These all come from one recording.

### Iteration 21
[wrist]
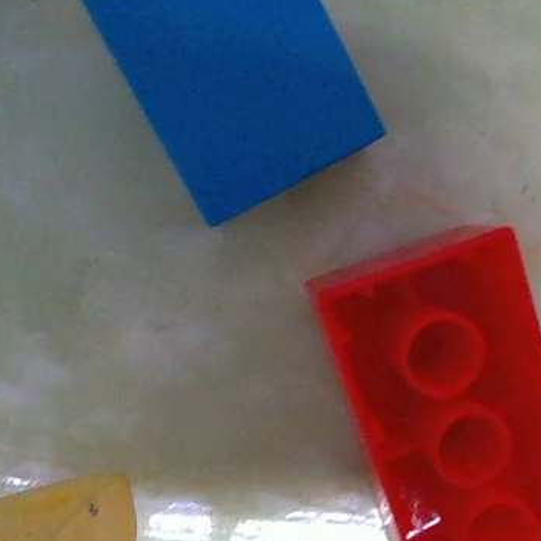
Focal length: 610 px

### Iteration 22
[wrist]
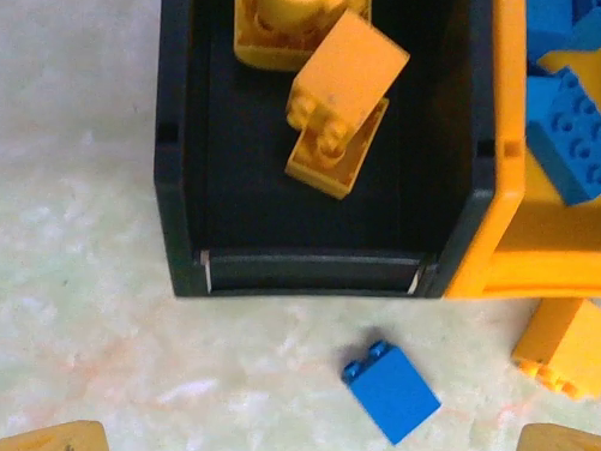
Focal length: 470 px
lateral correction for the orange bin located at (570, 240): right 5.5 inches
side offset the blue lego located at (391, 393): right 1.5 inches
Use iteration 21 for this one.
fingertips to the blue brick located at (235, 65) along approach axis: 1.0 inches
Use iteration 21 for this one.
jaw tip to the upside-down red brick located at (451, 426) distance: 0.7 inches
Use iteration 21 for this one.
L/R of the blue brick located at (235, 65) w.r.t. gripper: left
